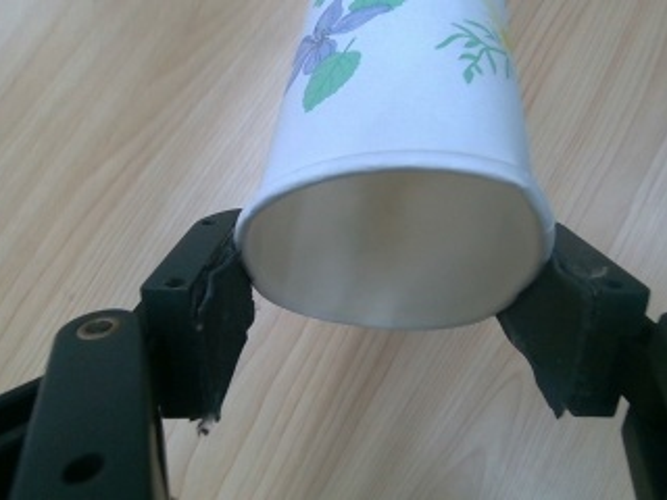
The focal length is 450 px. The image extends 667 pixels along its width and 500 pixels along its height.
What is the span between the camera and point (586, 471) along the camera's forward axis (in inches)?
8.02

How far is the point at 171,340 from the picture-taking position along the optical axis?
0.078 m

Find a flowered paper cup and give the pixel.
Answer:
(401, 188)

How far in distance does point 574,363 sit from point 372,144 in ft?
0.176

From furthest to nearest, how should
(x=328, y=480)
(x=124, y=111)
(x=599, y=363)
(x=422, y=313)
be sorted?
(x=124, y=111)
(x=328, y=480)
(x=422, y=313)
(x=599, y=363)

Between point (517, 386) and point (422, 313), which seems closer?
point (422, 313)

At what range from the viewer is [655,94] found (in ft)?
0.739

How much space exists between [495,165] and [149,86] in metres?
0.221

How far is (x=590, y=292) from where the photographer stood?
2.97 inches

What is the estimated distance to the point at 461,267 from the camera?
9.2 cm

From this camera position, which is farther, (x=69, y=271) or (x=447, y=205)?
(x=69, y=271)

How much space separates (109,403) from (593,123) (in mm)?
246

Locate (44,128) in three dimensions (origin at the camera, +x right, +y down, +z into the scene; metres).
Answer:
(-0.151, -0.064, 0.239)

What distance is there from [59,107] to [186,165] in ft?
0.252

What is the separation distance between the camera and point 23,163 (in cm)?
23.7

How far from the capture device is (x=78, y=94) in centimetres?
24.1

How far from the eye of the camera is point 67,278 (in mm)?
228

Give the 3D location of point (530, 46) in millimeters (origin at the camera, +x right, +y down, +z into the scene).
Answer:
(103, -106, 232)
